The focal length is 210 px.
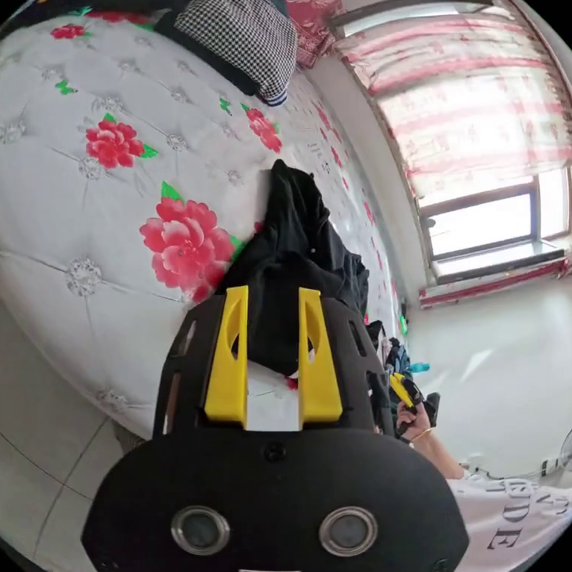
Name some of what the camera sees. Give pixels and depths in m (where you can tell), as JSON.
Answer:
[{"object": "bed", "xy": [53, 172]}, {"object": "checked garment", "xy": [240, 29]}, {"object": "black hoodie", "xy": [299, 246], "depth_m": 0.357}, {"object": "curtained window", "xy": [493, 148]}, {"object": "floor tiles", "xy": [1, 387]}]

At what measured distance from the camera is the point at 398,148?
1.269 meters

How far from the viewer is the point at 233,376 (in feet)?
0.228

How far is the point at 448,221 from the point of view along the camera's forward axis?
1609mm

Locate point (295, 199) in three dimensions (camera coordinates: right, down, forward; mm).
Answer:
(18, -164, 383)

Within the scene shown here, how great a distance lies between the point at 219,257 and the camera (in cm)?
24.2

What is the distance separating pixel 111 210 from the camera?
5.57 inches

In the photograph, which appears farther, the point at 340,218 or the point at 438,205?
the point at 438,205

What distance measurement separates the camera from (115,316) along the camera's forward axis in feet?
0.437

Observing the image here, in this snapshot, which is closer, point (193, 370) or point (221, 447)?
point (221, 447)

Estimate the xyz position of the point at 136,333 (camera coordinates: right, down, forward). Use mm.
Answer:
(-124, 39, 146)

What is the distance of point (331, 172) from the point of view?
768mm

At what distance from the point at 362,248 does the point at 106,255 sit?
91.5cm

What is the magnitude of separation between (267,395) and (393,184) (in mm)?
1686

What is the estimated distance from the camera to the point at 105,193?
0.137 meters

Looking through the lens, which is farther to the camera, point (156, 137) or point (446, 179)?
point (446, 179)

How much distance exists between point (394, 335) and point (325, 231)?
3.760 feet

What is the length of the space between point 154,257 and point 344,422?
0.197m
